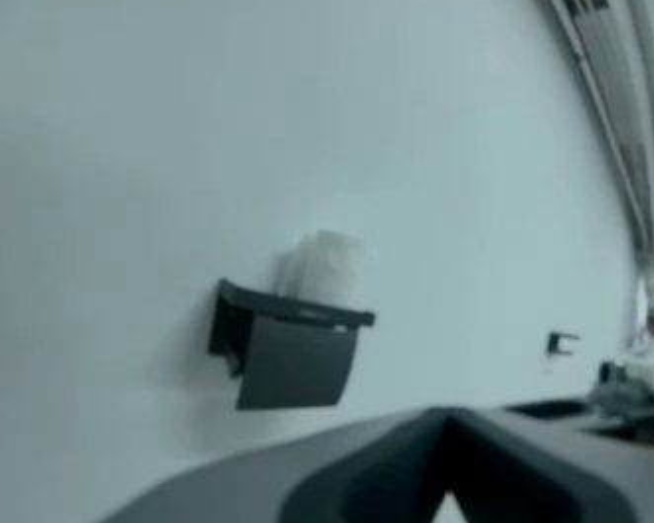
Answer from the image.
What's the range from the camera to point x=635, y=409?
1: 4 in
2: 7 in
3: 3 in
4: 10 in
1

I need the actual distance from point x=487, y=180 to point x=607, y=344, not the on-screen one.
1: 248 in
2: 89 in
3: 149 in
2

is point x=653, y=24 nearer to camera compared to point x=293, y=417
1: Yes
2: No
2

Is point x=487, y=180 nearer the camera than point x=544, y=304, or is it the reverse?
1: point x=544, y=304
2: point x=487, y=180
2

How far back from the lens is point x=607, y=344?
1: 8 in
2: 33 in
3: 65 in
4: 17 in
3

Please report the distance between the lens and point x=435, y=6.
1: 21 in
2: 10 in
1

